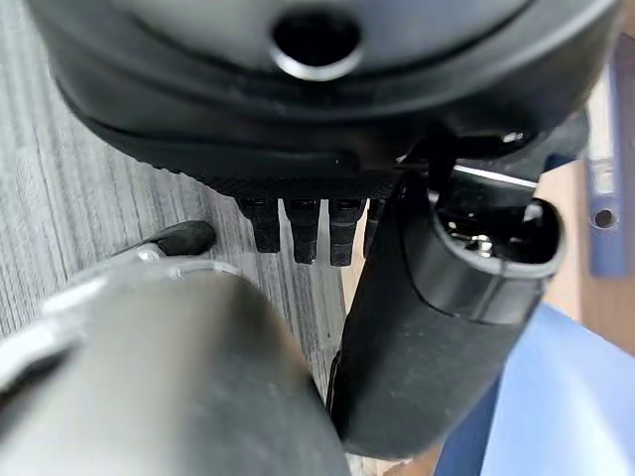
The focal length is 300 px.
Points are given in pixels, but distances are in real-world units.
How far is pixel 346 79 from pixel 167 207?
598 millimetres

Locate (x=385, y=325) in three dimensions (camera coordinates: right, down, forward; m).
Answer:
(0.011, 0.016, 0.064)

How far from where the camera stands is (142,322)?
8.7 cm

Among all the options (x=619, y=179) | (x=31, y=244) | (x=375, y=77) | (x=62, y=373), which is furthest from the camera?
(x=31, y=244)

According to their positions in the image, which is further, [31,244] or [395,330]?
[31,244]

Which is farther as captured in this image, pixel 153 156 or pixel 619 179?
pixel 619 179

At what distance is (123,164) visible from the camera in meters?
0.53

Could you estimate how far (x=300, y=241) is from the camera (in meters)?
0.18

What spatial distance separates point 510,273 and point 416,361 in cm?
2.6

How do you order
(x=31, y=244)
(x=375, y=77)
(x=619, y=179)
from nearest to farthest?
(x=375, y=77) < (x=619, y=179) < (x=31, y=244)

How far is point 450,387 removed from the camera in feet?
0.21

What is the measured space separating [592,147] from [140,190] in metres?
0.69

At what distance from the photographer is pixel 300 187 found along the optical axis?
91 millimetres

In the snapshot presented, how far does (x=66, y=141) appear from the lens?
49.3 centimetres

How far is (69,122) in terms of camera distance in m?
0.49

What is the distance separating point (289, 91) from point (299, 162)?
0.02 metres

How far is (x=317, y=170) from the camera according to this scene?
64mm

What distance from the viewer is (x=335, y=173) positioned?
0.07m

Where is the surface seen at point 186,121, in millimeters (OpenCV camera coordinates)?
(-25, -22, 52)

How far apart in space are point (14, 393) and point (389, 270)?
9.1 cm

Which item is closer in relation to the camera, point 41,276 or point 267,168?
point 267,168

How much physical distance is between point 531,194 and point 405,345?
39mm

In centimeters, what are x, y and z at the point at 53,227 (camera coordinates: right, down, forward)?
(-45.2, -3.8, 48.9)
